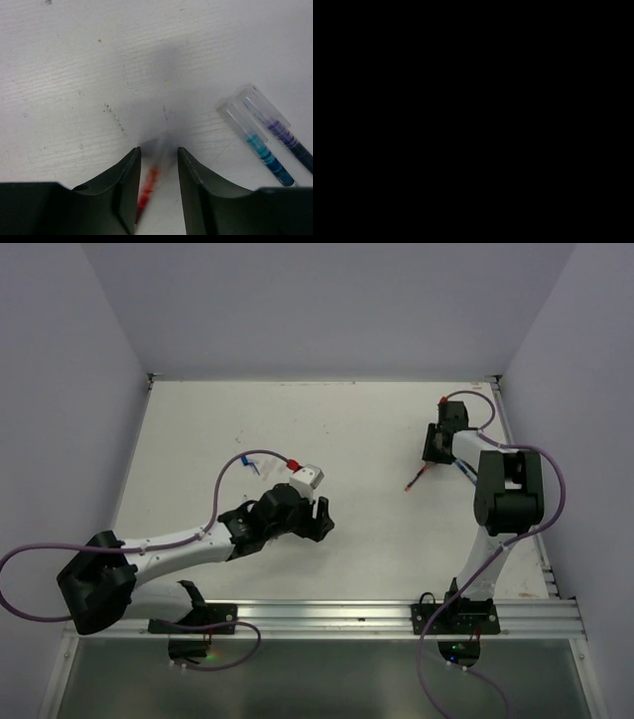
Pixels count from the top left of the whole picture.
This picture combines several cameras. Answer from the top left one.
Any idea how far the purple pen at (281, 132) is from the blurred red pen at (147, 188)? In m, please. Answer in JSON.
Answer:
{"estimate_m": 0.114}
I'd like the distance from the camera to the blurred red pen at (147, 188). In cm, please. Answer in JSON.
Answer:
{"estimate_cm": 16.1}
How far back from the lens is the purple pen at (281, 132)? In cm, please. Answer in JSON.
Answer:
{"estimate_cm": 14.4}
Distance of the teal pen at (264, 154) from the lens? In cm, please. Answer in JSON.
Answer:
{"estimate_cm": 14.8}
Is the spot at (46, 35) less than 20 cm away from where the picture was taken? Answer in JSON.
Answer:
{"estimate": true}
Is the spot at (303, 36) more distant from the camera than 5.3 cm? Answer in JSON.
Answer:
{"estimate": true}
